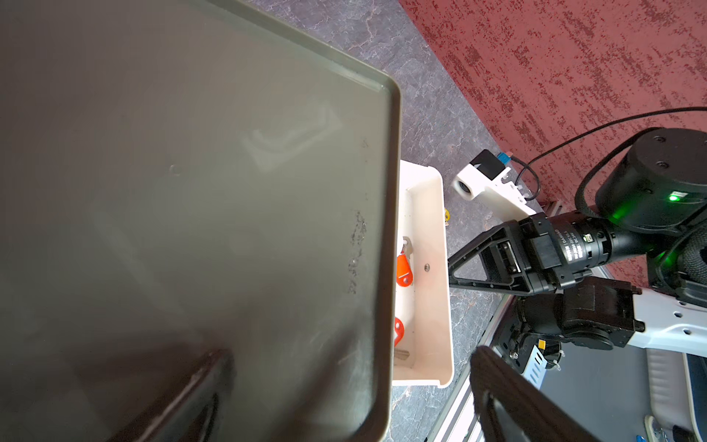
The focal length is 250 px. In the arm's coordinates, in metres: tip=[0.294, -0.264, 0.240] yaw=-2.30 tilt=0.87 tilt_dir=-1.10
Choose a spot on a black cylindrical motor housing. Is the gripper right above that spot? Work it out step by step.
Black cylindrical motor housing: at (573, 249)
Where the gripper would land: (332, 351)
Error right in the picture ~ 0.242 m
Error up in the picture ~ 0.066 m
Picture right, in the arm's axes = (cos(yaw), sin(yaw)) = (cos(-2.30), sin(-2.30)) = (-0.666, -0.746)
Picture up, in the arm's axes = (-sin(yaw), cos(yaw)) = (0.746, -0.666)
Move = error right * picture right + error up * picture up = 0.242 * (-0.666, -0.746) + 0.066 * (0.746, -0.666) = (-0.112, -0.224) m
Goal = tip + move = (0.294, -0.264) + (-0.112, -0.224) = (0.182, -0.488) m
Length of the move = sqrt((-0.112)**2 + (-0.224)**2) = 0.250 m
Lined up (within 0.02 m)? 0.250 >= 0.02, so no
